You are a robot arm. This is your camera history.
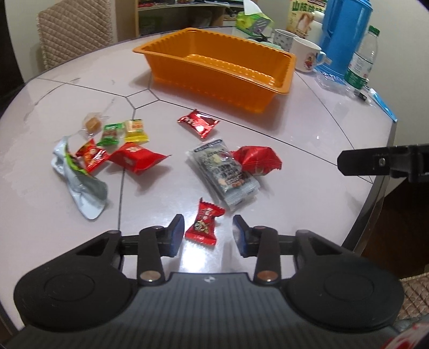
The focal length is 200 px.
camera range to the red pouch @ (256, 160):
20 cm.
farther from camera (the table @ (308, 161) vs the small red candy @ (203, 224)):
The table.
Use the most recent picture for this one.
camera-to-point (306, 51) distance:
41 cm.
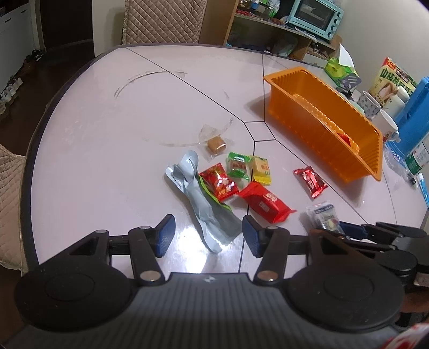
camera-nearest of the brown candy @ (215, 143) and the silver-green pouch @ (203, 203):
The silver-green pouch.
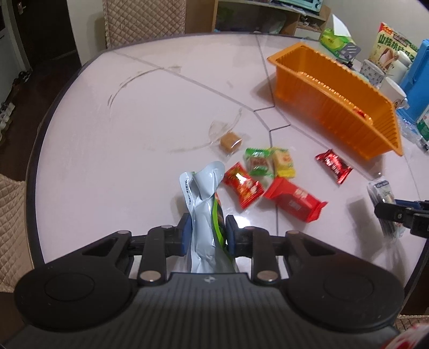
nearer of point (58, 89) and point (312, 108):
Point (312, 108).
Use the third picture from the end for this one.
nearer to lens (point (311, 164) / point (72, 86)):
Point (311, 164).
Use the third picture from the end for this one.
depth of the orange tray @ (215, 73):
28 cm.
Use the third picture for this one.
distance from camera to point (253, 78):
36 cm.
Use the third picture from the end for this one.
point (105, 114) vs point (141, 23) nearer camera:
Point (105, 114).
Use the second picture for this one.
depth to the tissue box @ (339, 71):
60 cm.
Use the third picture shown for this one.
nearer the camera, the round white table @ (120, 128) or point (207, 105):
The round white table @ (120, 128).
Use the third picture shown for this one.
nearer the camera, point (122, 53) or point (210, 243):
Point (210, 243).
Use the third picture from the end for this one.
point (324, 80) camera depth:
42 cm.
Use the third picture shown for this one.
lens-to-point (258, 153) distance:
23 cm.
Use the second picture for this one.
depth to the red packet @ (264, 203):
22 cm.
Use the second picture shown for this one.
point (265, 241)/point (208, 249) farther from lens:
Point (208, 249).
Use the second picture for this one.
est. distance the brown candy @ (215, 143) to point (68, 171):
21 cm.
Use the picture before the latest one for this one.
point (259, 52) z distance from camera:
58 cm.
